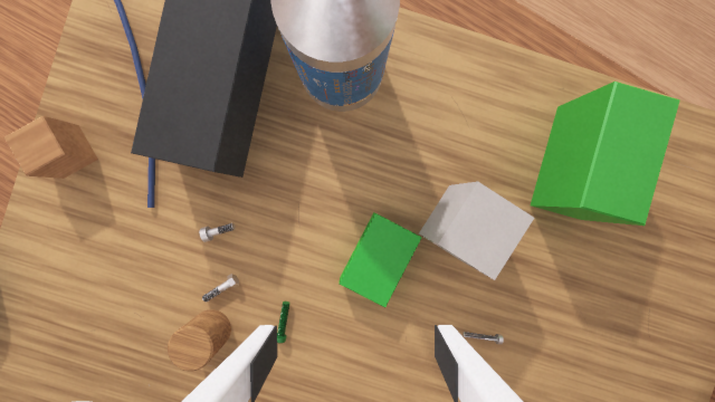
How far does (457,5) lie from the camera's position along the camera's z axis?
0.253 metres

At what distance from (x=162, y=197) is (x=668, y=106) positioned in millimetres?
352

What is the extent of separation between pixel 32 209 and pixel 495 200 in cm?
34.1

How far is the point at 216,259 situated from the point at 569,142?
276 mm

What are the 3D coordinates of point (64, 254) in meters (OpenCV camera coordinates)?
(-0.229, 0.041, 0.250)

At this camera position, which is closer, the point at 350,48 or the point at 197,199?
the point at 350,48

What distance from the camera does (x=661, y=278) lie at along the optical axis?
0.256m

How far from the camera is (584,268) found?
10.06 inches

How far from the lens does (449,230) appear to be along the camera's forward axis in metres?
0.196

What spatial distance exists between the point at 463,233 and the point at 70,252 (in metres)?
0.294

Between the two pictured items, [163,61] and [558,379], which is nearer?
[163,61]

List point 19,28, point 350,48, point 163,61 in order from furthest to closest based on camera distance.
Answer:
point 19,28 → point 163,61 → point 350,48

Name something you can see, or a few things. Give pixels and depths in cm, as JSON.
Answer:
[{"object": "bottle", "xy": [337, 47], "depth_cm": 15.4}, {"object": "block", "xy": [379, 259], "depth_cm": 23.3}, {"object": "bolt", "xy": [283, 323], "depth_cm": 24.5}, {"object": "cylinder", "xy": [199, 340], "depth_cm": 21.7}]

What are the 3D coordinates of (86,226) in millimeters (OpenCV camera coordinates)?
(-211, 20, 250)

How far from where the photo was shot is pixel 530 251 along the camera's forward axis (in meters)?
0.255

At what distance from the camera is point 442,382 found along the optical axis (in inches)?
10.02

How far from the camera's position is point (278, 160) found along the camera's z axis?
25.1 centimetres

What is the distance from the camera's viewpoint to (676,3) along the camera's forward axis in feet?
3.600
